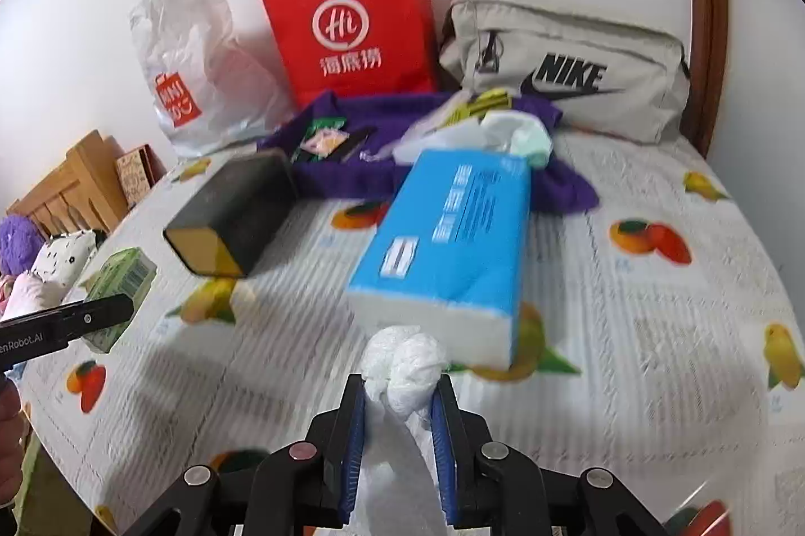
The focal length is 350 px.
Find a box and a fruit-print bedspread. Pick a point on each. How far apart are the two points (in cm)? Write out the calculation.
Box: pixel (440, 266), depth ≈ 17.5 cm
Fruit-print bedspread: pixel (661, 364), depth ≈ 17.1 cm
Difference across the image ≈ 15.7 cm
Depth difference = 17.5 − 17.1 = 0.4 cm
Total distance = √(difference across the image² + depth difference²) = √(15.7² + 0.4²) = 15.7 cm
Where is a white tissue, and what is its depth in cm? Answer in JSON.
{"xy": [408, 359], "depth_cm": 11.2}
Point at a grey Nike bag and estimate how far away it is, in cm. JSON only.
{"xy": [615, 78], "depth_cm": 30.7}
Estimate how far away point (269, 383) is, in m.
0.21
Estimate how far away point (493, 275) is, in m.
0.17
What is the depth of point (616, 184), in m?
0.29
